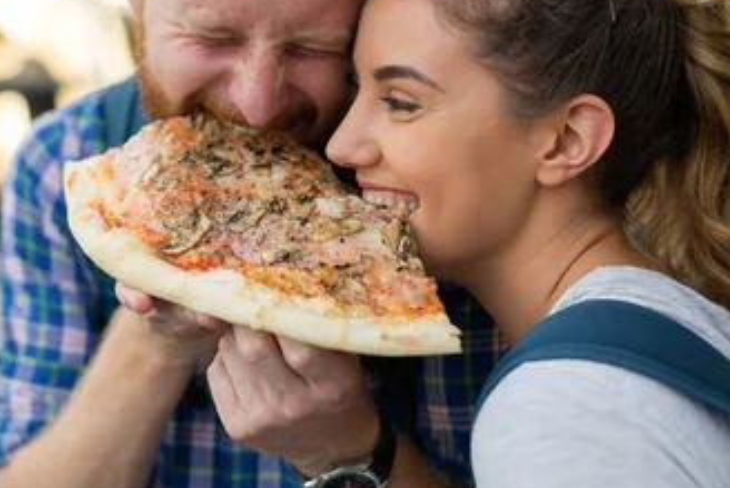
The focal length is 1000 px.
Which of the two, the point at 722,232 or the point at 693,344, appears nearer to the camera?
the point at 693,344

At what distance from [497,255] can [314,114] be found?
0.40m

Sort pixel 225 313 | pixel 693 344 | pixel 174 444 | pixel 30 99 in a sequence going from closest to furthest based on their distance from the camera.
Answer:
1. pixel 693 344
2. pixel 225 313
3. pixel 174 444
4. pixel 30 99

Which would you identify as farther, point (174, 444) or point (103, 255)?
point (174, 444)

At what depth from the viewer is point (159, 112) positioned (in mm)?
1721

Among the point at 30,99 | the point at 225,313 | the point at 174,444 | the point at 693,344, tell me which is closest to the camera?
the point at 693,344

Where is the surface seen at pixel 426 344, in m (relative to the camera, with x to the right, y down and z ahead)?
(0.08, 0.14, 1.40)

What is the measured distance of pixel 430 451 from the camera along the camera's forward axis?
1808mm

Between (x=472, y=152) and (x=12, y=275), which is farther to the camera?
(x=12, y=275)

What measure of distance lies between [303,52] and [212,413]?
0.66m

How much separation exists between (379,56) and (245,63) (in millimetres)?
224

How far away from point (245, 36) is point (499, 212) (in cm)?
48

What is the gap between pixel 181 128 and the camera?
168 centimetres

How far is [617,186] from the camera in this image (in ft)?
5.31

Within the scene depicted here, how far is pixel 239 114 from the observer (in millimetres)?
1664

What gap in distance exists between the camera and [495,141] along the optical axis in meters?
1.50

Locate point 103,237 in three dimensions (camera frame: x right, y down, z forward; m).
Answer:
(-0.41, -0.01, 1.54)

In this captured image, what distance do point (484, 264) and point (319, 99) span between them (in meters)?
0.38

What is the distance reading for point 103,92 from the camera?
1.91 m

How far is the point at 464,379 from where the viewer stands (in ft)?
5.76

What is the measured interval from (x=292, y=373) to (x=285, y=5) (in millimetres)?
563

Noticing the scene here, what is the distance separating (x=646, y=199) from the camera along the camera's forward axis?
166 centimetres

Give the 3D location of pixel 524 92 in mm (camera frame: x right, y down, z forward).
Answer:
(236, -226, 1506)
